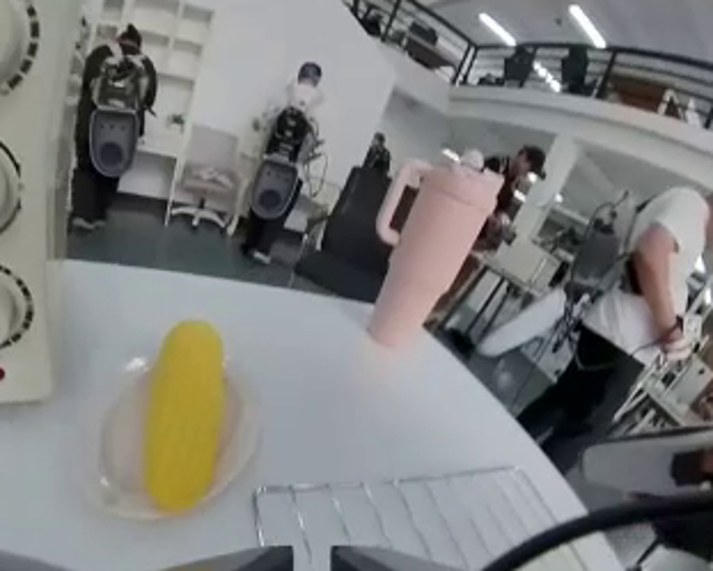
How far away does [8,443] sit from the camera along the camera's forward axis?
131 mm

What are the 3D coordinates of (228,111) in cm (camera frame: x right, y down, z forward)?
(-115.5, -170.8, 311.1)

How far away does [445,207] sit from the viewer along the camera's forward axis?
426 mm

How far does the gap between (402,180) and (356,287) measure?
1.32m

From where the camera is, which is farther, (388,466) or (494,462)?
(494,462)

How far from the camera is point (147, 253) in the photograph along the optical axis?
226.9 centimetres

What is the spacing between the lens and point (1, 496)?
0.339 feet

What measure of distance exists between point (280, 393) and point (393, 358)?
0.667 ft

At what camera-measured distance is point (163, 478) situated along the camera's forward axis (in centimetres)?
14.5

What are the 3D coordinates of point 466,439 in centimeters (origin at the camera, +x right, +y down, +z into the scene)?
(13.0, 16.9, 36.2)

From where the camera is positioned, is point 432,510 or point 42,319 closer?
point 42,319

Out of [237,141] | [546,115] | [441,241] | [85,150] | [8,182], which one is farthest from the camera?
[546,115]

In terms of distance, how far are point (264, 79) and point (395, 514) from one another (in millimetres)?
3748

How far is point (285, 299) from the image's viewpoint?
0.50 meters

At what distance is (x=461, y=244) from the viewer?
443mm

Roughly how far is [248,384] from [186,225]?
3212mm

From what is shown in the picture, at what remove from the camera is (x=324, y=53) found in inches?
130.66
